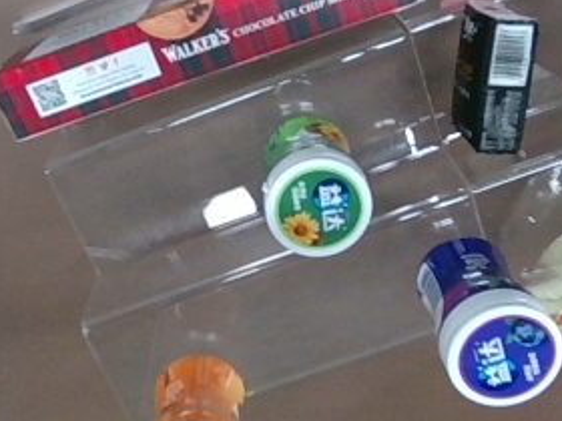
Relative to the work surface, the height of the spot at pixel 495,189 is 0.150 meters.
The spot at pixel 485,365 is 0.233 meters above the work surface.
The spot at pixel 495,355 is 0.232 meters above the work surface.
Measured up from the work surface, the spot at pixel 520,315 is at 0.232 meters.
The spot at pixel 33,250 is 0.000 meters above the work surface.
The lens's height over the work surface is 0.534 meters.
